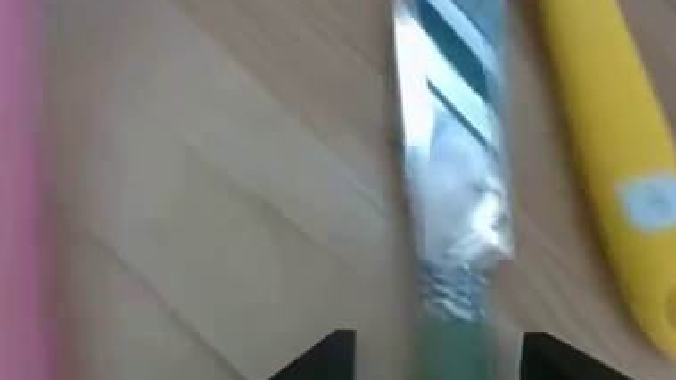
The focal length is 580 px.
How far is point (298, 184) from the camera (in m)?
0.117
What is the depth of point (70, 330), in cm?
11.0
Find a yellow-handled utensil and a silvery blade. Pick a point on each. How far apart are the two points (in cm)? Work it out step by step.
Yellow-handled utensil: at (619, 145), depth ≈ 11.3 cm
Silvery blade: at (446, 254), depth ≈ 11.4 cm
Offset across the image ≈ 4.0 cm
Depth offset = 11.4 - 11.3 = 0.1 cm
Total distance = sqrt(offset across the image^2 + depth offset^2) = sqrt(4.0^2 + 0.1^2) = 4.0 cm
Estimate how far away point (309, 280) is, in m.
0.115
